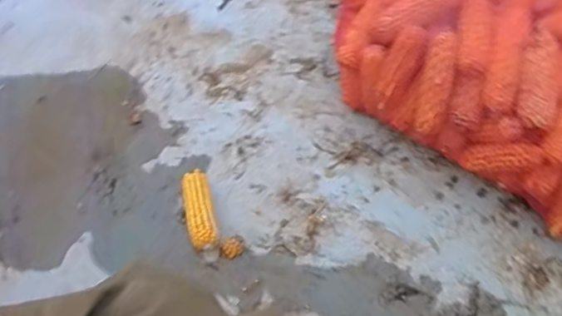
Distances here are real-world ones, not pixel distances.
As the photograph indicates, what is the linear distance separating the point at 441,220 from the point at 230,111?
1.494ft

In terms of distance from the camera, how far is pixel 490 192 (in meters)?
1.003

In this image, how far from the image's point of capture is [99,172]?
1.060 metres

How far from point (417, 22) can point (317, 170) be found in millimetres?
318

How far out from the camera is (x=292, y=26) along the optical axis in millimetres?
1247

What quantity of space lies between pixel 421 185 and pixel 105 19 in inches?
31.38

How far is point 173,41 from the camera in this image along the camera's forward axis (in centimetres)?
122.4

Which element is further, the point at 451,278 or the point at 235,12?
the point at 235,12

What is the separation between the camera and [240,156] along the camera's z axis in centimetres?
106.0

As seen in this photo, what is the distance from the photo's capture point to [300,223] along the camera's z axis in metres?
0.978

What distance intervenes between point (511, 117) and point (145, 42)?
30.48 inches

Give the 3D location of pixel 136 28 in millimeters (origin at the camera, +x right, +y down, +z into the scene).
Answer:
(-327, -293, 1259)

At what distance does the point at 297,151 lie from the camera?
106.3 cm

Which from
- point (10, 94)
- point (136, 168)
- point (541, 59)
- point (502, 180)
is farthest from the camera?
point (10, 94)

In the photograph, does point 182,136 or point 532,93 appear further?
point 182,136

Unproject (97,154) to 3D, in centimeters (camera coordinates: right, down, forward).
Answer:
(-35.6, -0.7, 107.9)

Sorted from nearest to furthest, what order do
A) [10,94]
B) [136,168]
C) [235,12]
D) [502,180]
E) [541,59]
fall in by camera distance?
[541,59] → [502,180] → [136,168] → [10,94] → [235,12]

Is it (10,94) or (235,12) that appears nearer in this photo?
(10,94)

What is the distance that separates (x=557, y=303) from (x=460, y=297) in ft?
0.504

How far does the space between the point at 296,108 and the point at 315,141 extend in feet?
0.290

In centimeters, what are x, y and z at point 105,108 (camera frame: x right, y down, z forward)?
(-35.6, -10.1, 113.0)

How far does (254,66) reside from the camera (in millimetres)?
1178

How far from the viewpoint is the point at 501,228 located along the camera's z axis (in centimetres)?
96.6
